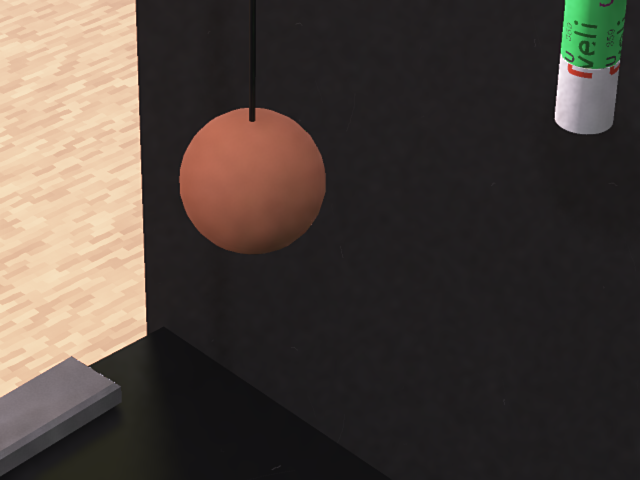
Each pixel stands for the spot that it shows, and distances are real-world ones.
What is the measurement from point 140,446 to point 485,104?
0.23 m

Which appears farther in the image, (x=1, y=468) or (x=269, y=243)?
(x=1, y=468)

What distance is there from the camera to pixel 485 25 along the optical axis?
0.69 m

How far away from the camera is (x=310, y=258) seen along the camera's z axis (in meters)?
0.81

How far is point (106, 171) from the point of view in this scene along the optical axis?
7.204ft

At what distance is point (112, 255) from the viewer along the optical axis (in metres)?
2.07

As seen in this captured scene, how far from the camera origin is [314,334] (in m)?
0.83

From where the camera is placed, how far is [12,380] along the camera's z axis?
189.6 cm

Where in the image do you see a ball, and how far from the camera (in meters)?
[252, 181], 0.591 meters

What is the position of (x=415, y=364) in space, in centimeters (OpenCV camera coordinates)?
(3.6, 4.7, 78.6)

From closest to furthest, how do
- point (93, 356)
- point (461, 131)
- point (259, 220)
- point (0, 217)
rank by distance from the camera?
point (259, 220)
point (461, 131)
point (93, 356)
point (0, 217)

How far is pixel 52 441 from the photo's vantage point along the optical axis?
836 mm

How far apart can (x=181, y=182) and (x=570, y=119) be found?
0.464ft

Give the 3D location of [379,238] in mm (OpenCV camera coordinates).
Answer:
(22, -1, 773)

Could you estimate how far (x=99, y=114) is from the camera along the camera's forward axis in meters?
2.29

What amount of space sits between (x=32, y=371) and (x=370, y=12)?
1.23 meters

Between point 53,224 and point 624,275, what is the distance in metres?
1.47

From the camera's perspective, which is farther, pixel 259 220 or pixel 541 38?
pixel 541 38
